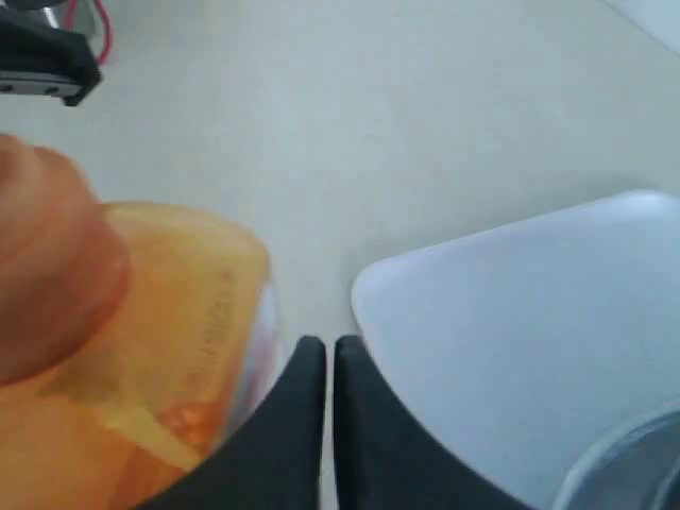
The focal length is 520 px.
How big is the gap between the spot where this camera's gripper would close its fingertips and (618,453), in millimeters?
159

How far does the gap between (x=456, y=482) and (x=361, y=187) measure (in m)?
0.363

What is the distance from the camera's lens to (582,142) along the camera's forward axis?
0.458 meters

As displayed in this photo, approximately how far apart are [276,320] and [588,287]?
0.207 meters

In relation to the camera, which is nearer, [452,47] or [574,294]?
[574,294]

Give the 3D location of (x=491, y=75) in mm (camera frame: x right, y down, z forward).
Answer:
(155, -160, 535)

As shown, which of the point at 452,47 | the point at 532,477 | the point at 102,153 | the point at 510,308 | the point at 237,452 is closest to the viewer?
the point at 237,452

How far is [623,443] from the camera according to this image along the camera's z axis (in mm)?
216

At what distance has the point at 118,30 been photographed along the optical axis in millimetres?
610

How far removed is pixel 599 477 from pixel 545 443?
0.075 metres

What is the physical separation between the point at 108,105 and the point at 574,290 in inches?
17.17

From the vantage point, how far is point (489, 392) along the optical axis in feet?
0.989

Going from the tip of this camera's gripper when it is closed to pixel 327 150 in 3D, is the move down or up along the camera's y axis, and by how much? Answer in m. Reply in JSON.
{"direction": "up", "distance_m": 0.104}

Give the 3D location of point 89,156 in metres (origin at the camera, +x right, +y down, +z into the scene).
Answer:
(-0.213, -0.066, 0.452)

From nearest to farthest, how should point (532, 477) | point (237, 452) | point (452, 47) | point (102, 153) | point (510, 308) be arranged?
point (237, 452) < point (532, 477) < point (510, 308) < point (102, 153) < point (452, 47)

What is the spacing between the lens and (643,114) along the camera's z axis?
486mm

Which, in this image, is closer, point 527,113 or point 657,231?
point 657,231

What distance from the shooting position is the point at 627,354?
318 millimetres

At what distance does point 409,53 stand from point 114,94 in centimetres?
30.7

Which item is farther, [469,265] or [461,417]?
[469,265]

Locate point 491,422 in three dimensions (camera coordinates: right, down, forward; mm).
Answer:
(84, 104, 290)

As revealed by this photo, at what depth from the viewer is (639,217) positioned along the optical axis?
0.395 meters

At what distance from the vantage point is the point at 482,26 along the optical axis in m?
0.609

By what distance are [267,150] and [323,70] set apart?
5.55 inches

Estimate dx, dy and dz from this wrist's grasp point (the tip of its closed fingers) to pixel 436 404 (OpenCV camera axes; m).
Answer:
(0.056, 0.065, 0.176)

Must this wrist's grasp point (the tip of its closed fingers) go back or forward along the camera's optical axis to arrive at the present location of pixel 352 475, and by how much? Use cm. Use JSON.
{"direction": "back", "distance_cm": 5.0}

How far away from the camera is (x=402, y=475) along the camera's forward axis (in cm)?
6.6
